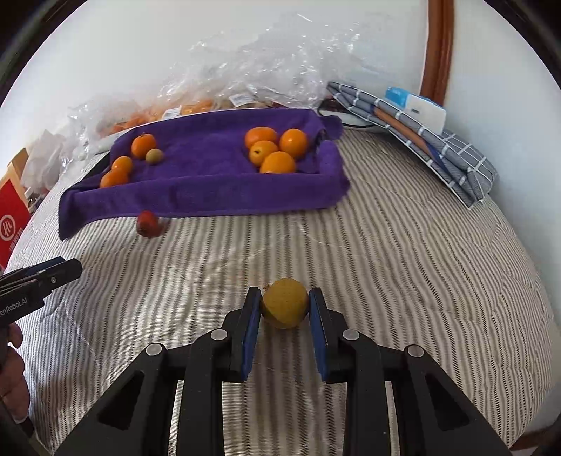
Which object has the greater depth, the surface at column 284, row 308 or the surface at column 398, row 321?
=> The surface at column 398, row 321.
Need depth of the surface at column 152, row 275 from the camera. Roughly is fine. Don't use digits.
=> Fifteen centimetres.
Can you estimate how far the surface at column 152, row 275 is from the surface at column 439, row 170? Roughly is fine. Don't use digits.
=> Thirty-five centimetres.
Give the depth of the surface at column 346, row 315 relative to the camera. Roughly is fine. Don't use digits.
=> Thirteen centimetres.
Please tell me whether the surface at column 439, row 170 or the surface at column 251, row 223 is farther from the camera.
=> The surface at column 439, row 170.
